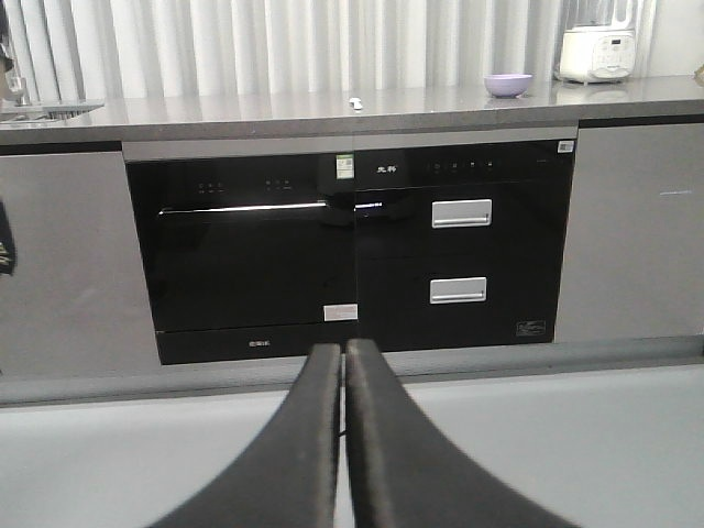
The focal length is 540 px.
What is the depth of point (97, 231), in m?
1.423
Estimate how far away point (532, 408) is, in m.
1.523
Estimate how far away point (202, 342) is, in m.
1.573
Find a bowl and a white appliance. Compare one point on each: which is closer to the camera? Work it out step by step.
Bowl: at (504, 85), depth ≈ 151.0 cm
White appliance: at (597, 54), depth ≈ 173.4 cm
Depths: 151.0 < 173.4
Answer: bowl
